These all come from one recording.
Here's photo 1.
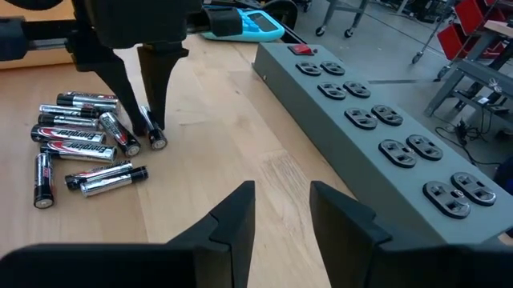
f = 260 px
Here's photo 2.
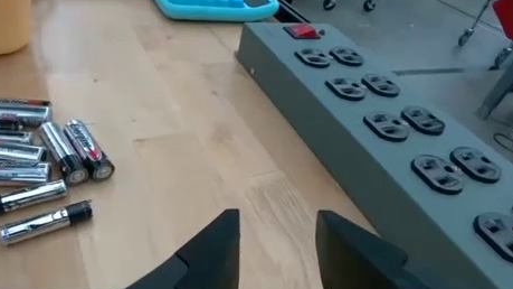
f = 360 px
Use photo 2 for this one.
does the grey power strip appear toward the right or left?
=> right
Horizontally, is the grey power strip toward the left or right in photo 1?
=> right
